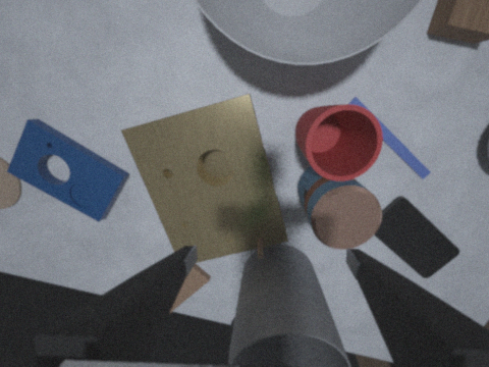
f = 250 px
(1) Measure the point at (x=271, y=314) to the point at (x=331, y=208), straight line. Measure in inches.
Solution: 5.0 inches
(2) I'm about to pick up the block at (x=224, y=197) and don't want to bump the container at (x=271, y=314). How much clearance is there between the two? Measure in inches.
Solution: 0.9 inches
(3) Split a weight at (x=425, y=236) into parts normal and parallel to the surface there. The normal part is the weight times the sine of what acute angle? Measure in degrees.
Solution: 90 degrees
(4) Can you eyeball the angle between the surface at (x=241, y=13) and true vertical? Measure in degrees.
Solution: 33 degrees
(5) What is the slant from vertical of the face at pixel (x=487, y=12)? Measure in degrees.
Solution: 90 degrees
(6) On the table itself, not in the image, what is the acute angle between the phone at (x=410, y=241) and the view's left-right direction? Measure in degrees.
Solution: 40 degrees
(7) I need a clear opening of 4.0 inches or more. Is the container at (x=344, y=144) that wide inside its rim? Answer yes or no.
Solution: no
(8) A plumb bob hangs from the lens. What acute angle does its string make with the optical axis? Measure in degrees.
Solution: 19 degrees
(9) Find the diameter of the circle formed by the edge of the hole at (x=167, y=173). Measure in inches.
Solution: 0.5 inches
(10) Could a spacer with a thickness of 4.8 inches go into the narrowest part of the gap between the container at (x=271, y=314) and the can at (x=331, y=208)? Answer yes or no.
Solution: no
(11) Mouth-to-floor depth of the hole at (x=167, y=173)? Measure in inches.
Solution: 0.7 inches
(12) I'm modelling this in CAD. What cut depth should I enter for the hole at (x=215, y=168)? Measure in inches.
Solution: 1.4 inches
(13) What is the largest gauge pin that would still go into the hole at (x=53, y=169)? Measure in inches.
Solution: 1.6 inches
